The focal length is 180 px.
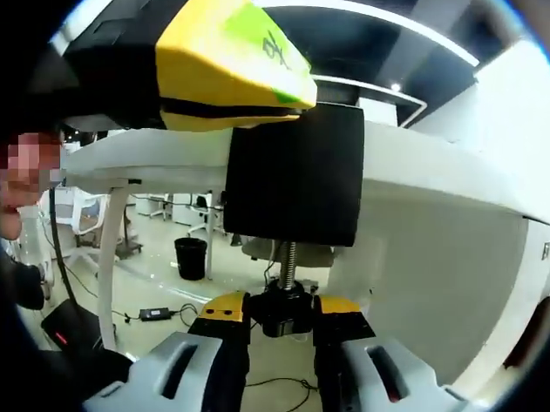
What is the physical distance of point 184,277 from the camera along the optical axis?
47.50 inches

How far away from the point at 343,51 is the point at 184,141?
2991 mm

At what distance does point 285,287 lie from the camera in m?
0.091

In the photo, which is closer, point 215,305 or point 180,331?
point 215,305

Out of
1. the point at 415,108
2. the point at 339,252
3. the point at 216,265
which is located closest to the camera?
the point at 339,252

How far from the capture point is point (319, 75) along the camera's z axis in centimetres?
242.8

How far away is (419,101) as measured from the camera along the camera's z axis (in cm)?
213.7

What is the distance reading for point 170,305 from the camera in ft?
2.790

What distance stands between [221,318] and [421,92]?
12.526 ft

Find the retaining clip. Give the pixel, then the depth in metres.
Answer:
(282, 314), 0.079 metres

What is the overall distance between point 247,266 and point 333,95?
3224 mm

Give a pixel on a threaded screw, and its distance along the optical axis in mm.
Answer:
(288, 257), 91 mm

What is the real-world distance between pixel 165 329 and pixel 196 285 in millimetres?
524

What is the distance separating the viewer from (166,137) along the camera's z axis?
0.229ft

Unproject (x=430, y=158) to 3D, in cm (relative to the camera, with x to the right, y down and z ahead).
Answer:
(6.2, -1.9, 5.3)

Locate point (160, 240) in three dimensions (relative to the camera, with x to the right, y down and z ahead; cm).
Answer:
(-138.8, 42.0, 189.6)

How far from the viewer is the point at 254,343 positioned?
0.690m

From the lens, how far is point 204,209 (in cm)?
226.2

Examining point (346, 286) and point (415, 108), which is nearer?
point (346, 286)
